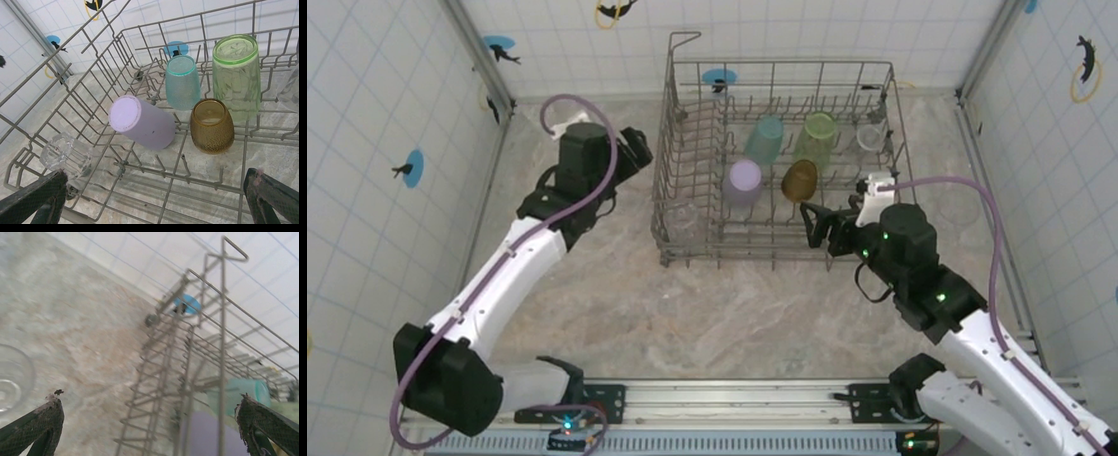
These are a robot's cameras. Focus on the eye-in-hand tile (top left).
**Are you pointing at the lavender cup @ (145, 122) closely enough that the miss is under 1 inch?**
No.

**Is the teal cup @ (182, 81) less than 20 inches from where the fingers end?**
Yes.

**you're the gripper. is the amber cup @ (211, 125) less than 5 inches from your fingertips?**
No.

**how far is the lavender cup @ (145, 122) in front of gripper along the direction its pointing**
The lavender cup @ (145, 122) is 7.0 inches ahead.

